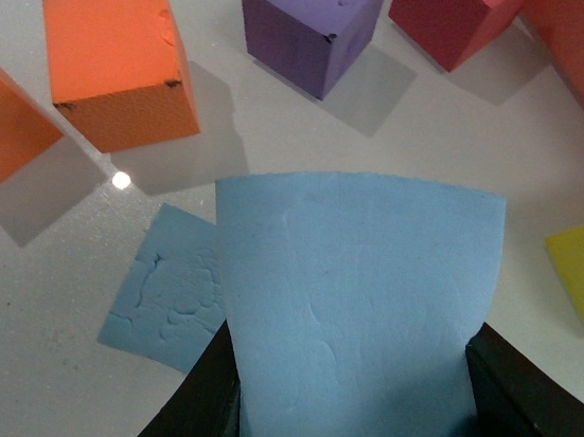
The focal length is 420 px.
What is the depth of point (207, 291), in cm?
16.8
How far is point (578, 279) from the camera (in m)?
0.23
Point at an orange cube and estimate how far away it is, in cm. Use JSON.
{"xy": [121, 62], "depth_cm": 19.8}
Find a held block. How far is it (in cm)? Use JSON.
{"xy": [358, 293], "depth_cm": 7.6}
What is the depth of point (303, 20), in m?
0.21
